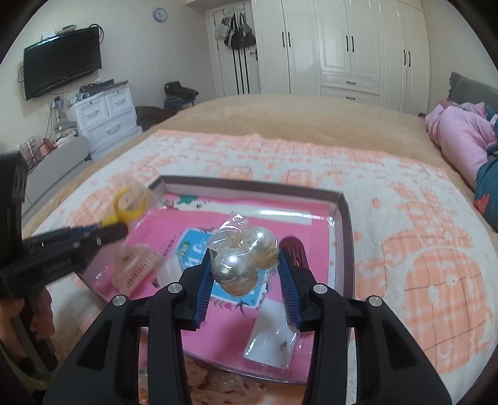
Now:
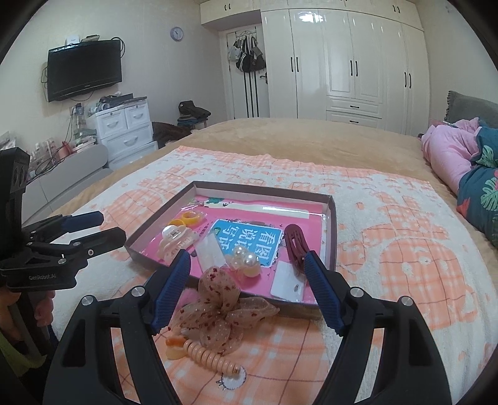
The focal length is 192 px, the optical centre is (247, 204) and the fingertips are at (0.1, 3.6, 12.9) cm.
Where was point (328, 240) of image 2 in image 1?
[339, 260]
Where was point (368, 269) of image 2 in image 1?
[391, 303]
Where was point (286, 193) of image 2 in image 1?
[280, 189]
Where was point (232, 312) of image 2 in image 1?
[199, 392]
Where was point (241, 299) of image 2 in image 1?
[208, 378]
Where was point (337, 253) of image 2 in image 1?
[355, 282]
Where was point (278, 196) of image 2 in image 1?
[269, 192]
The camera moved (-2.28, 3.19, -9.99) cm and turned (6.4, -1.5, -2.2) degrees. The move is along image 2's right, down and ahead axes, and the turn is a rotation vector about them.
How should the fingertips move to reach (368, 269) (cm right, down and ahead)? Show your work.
Same point in image 1: (391, 303)
Lens distortion: too large to triangulate
Estimated depth ~ 22.2 cm
Right of the camera ~ 17.4 cm
Down from the camera ~ 9.3 cm
From the fingertips = (right, down, depth) - fingertips = (17.4, 9.3, 22.2) - (0.1, 3.6, 12.9) = (17.3, 5.7, 9.3) cm
Between the fingers? no
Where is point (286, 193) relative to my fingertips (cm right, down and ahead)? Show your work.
Same point in image 1: (280, 189)
Lens distortion: small
With the camera's turn undone = (280, 189) rotated by (-6.4, 1.5, 2.2) degrees = (285, 212)
Shift in y = 212 - 193 = 19 px
Pixels from centre = 212 - 204 = 8 px
Depth = (focal length * move down - pixels from centre * move ahead) / shift = (192 * 3.19 - 8 * (-9.99)) / 19 = (612.48 - (-79.92)) / 19 = 692.4 / 19 = 36.4 cm
Right of the camera ~ 7.6 cm
Down from the camera ~ -2.2 cm
From the fingertips = (right, down, depth) - fingertips = (7.6, -2.2, 36.4) - (0.1, 3.6, 12.9) = (7.5, -5.8, 23.5) cm
Between the fingers? no
